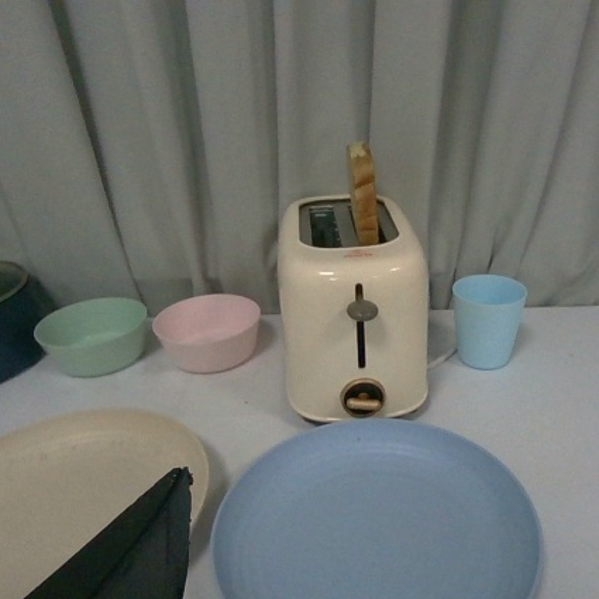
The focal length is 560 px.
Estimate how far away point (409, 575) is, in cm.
37.7
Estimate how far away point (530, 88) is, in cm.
55.7
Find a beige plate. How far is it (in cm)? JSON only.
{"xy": [4, 515], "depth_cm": 43.2}
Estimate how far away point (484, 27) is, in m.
0.544
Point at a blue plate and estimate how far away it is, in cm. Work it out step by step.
Location: (377, 543)
Endpoints: (213, 548), (540, 548)
Span in the image = 540 − 213 = 327 px
Physical span ≈ 21.9 cm
Depth = focal length × physical span / span in the image = 560 × 21.9 / 327 = 37.5 cm
